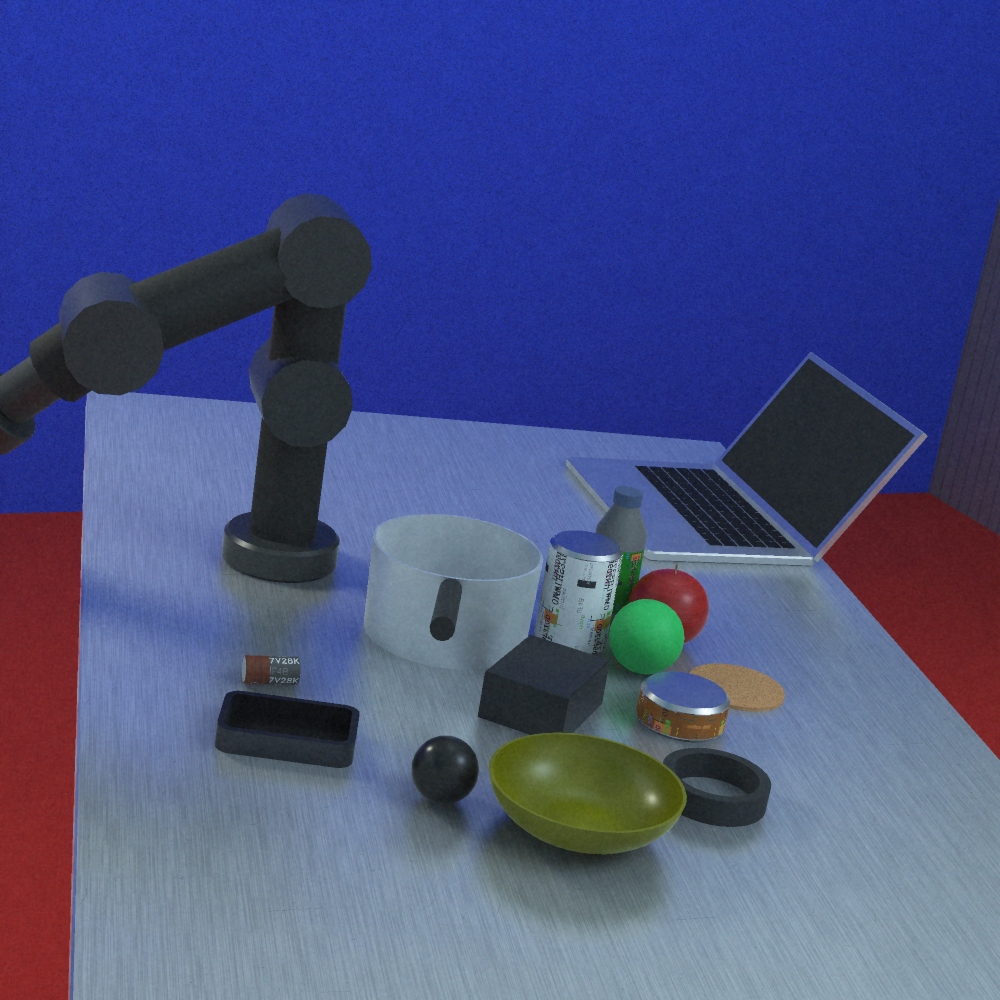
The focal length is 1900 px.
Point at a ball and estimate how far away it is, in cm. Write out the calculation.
Location: (445, 769)
Edge pixels: (445, 735), (445, 803)
Apparent span = 803 − 735 = 68 px
True span ≈ 5.5 cm
Depth = focal length × true span ÷ apparent span = 1900 × 5.5 ÷ 68 = 153.7 cm
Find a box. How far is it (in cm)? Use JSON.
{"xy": [543, 687], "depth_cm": 171.4}
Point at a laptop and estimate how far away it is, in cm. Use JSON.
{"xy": [768, 477], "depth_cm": 240.8}
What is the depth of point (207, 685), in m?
1.721
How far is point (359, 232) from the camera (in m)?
1.855
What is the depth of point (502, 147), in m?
4.258
